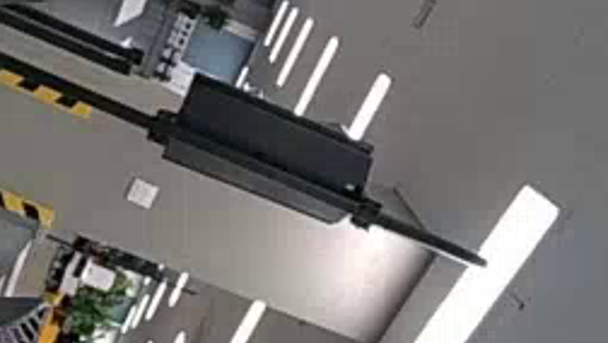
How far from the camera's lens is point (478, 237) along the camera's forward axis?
260.1 cm

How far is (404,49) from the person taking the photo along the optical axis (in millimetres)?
4483

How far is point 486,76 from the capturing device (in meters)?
3.13

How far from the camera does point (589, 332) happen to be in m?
1.85

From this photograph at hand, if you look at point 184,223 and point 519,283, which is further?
point 184,223

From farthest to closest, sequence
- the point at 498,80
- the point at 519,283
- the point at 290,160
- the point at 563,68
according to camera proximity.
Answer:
the point at 498,80
the point at 563,68
the point at 519,283
the point at 290,160

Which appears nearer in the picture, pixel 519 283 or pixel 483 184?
pixel 519 283

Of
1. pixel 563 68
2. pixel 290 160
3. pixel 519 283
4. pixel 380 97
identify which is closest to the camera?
pixel 290 160

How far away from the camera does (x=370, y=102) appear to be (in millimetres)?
4599

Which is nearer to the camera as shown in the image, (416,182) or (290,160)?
(290,160)

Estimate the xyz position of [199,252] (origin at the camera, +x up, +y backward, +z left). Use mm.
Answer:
(-419, -2684, 548)

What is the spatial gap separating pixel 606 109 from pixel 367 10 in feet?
13.58

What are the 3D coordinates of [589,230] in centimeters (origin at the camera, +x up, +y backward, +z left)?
(-21.2, -202.6, -102.6)

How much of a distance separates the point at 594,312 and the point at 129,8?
6467 mm

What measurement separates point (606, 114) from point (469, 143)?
887 mm

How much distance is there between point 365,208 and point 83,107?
4.594 ft

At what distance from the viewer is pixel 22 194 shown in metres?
2.44

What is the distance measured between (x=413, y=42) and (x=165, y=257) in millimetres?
2784

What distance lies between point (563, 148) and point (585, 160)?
6.13 inches

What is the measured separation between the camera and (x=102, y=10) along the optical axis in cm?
532.6

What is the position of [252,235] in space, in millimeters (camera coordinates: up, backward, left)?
(-328, -2696, 273)

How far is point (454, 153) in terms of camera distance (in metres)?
3.12

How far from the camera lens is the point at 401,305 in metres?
2.97
